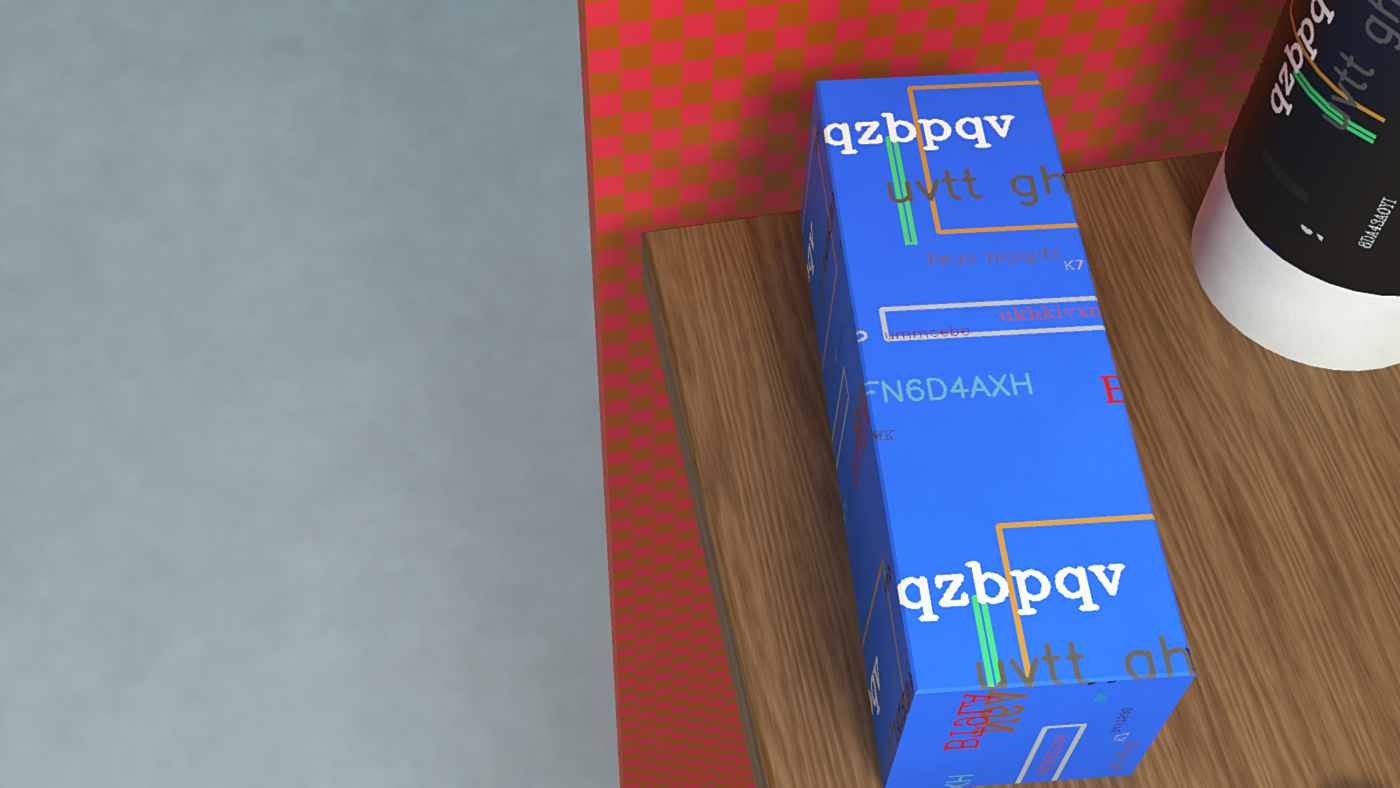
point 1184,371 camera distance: 0.539 metres
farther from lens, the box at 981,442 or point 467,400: point 467,400
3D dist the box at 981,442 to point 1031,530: 0.028 metres
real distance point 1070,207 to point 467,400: 1.058 metres
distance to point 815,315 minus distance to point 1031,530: 0.116 metres
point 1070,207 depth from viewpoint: 0.486 metres
